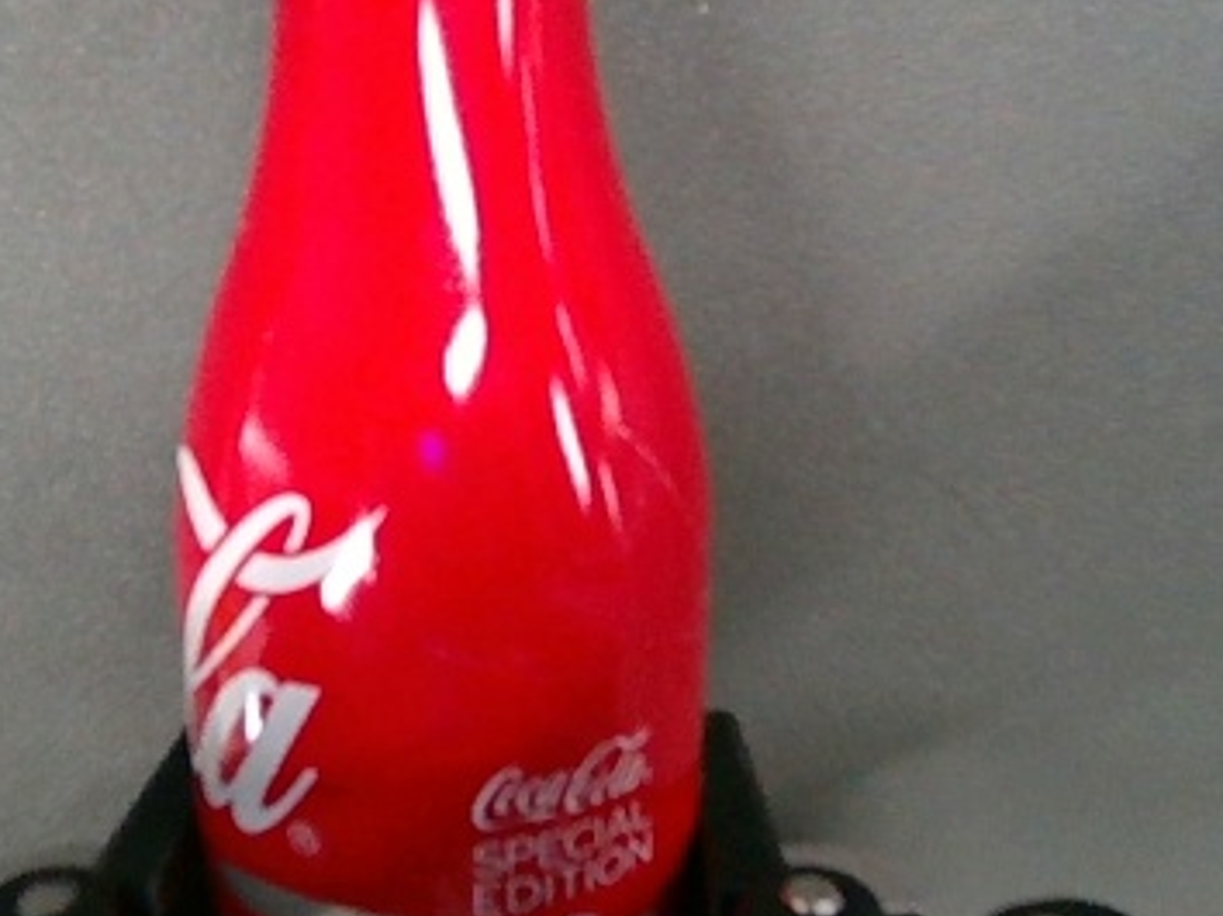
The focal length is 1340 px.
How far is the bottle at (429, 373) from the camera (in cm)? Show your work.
Actual size: about 4.0 cm
Endpoints: (198, 373), (685, 373)
Size in pixels = 685 - 198 = 487 px
Distance = focal length * actual size / size in pixels = 1340 * 4.0 / 487 = 11.0 cm
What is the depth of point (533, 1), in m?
0.10
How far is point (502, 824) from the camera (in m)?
0.11
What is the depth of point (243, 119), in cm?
14.9
